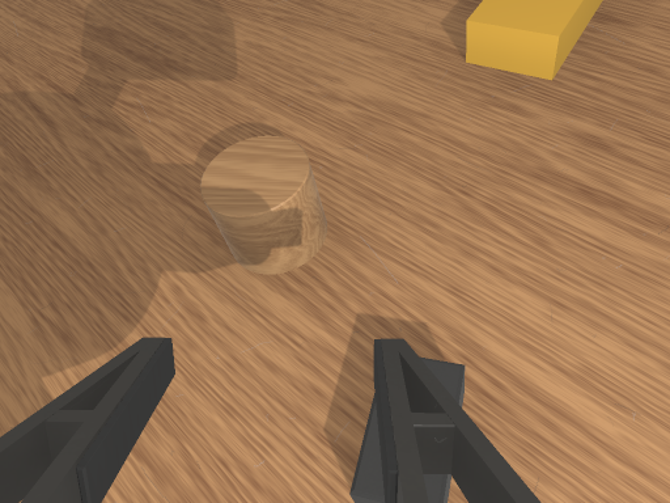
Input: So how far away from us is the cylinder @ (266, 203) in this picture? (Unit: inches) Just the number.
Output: 9.1
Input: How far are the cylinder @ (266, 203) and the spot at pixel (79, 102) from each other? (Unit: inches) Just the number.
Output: 9.1
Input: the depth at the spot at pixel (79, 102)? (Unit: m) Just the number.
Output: 0.384
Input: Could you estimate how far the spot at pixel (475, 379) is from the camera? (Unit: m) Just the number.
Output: 0.214
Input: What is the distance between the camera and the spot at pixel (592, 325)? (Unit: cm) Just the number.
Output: 21.9
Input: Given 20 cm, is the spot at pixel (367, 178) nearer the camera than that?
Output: No
